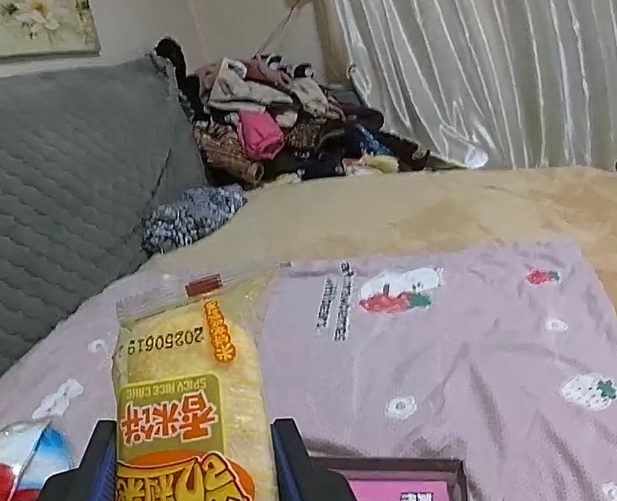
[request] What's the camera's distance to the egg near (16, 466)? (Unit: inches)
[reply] 6.1 in
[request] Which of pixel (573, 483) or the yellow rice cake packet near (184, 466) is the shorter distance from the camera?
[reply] the yellow rice cake packet near (184, 466)
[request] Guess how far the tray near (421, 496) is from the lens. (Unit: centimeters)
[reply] 39.2 cm
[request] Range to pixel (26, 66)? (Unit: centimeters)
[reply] 121.3 cm
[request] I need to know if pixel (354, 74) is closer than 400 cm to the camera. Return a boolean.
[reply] true
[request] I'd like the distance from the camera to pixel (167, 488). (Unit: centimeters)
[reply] 8.7 cm
